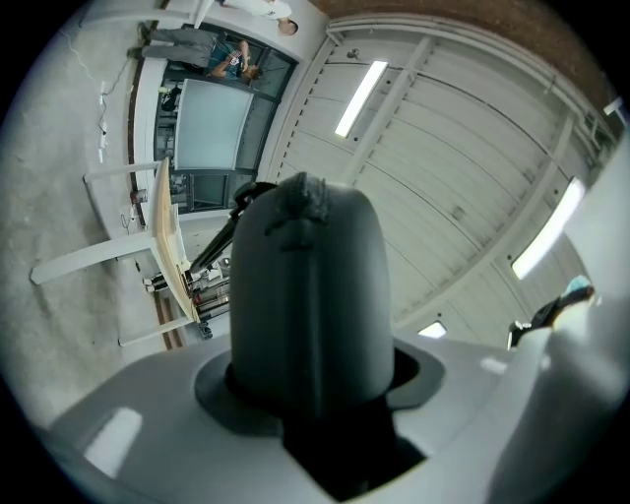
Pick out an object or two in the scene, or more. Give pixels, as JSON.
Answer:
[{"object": "case", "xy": [305, 296]}]

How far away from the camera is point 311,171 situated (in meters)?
2.07
